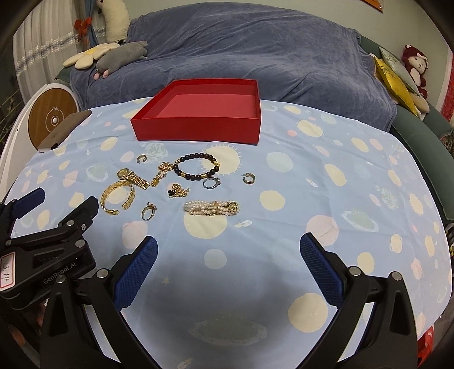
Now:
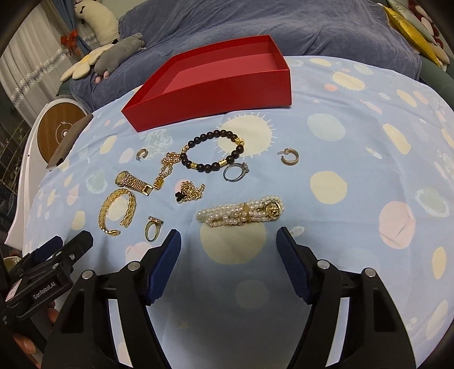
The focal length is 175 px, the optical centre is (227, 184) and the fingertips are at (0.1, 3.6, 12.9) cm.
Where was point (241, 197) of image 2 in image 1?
[213, 199]
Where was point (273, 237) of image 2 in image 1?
[231, 225]
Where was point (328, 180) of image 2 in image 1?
[272, 196]
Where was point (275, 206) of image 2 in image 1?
[234, 205]
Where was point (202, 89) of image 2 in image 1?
[197, 121]
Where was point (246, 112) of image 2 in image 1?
[225, 143]
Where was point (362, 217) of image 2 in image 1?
[293, 221]
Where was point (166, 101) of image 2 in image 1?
[167, 123]
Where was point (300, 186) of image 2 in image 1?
[252, 197]
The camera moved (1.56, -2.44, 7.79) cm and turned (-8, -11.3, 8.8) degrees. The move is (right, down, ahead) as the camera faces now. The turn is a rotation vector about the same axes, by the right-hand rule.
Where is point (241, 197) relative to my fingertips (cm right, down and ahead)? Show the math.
In image 1: (213, 199)
Lens distortion: small
With the camera's turn undone = (213, 199) rotated by (8, 11.3, -8.8) degrees = (248, 174)
Shift in y = 174 - 197 = -23 px
Pixels from centre = 174 - 184 = -10 px
Depth = (focal length * move down - pixels from centre * move ahead) / shift = (175 * (-2.44) - (-10) * 7.79) / (-23) = (-427 - (-77.9)) / (-23) = -349.1 / (-23) = 15.2 cm
Right of the camera = (x - centre x) * depth / focal length = (241 - 227) * 15.2 / 175 = 1.2 cm
Down from the camera = (y - centre y) * depth / focal length = (197 - 184) * 15.2 / 175 = 1.1 cm
Offset = (right, down, depth) - fingertips = (1.2, 1.1, 15.2) - (0.1, 3.6, 12.9) = (1.1, -2.5, 2.3) cm
Between the fingers? no
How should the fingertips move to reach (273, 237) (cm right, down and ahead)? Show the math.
In image 1: (231, 225)
Lens distortion: small
With the camera's turn undone = (231, 225) rotated by (8, 11.3, -8.8) degrees = (270, 197)
Shift in y = 197 - 237 = -40 px
Pixels from centre = 197 - 184 = 13 px
Depth = (focal length * move down - pixels from centre * move ahead) / shift = (175 * (-2.44) - 13 * 7.79) / (-40) = (-427 - 101.27) / (-40) = -528.27 / (-40) = 13.2 cm
Right of the camera: about 3.7 cm
Down from the camera: about 4.2 cm
Offset = (right, down, depth) - fingertips = (3.7, 4.2, 13.2) - (0.1, 3.6, 12.9) = (3.6, 0.6, 0.3) cm
Between the fingers? maybe
